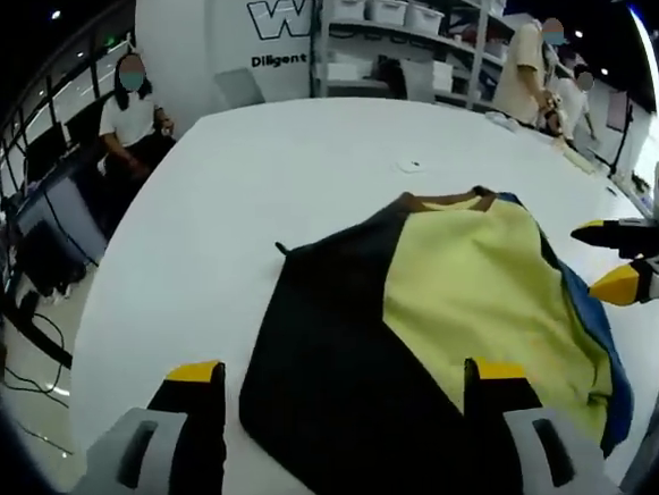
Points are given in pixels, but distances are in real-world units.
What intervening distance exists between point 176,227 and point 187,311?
0.129m

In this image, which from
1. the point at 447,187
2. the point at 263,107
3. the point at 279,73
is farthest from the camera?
the point at 279,73

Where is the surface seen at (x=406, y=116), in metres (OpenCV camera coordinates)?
(0.218, -0.386, 0.604)

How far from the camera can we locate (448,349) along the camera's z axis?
0.480 ft

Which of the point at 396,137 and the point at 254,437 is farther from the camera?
the point at 396,137

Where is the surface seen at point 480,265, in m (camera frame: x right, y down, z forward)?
(0.146, 0.016, 0.201)

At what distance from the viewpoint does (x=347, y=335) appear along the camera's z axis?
155 mm

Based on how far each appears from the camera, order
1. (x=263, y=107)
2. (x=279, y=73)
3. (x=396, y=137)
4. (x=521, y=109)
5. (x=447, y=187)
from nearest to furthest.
1. (x=447, y=187)
2. (x=396, y=137)
3. (x=263, y=107)
4. (x=521, y=109)
5. (x=279, y=73)

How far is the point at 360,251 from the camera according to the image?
7.69 inches

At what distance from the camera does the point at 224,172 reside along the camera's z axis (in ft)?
1.135

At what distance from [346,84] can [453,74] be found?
1.365m

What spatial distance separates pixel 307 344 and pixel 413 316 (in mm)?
79

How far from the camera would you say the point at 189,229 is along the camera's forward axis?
24.8cm

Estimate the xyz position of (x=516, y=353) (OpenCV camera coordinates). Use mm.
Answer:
(150, 85, 136)

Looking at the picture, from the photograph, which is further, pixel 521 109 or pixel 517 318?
pixel 521 109

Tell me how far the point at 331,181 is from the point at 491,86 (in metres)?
3.430

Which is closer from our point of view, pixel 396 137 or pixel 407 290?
pixel 407 290

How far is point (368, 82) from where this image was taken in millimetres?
1604

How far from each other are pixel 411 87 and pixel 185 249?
1764 millimetres

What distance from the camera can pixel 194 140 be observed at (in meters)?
0.492

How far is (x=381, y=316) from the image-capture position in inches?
6.53

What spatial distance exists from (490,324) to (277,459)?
0.186 metres

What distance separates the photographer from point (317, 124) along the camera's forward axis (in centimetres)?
50.2
